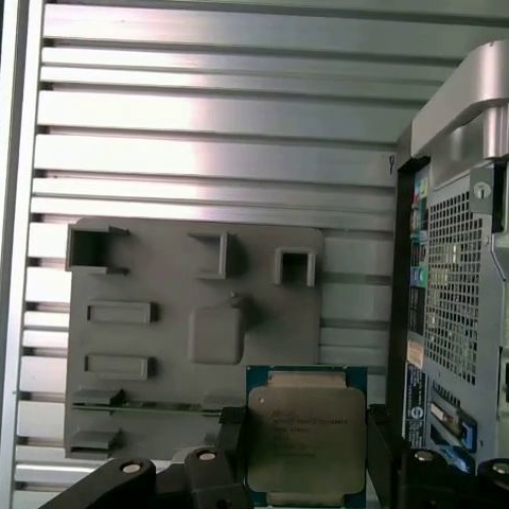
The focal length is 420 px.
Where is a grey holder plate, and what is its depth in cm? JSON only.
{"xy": [155, 329], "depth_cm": 36.4}
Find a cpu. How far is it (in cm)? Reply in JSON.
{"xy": [305, 437], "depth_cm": 15.0}
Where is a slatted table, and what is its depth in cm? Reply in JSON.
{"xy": [209, 127], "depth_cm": 37.6}
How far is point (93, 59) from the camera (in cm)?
37.8
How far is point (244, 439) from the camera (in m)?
0.14
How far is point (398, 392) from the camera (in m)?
0.35
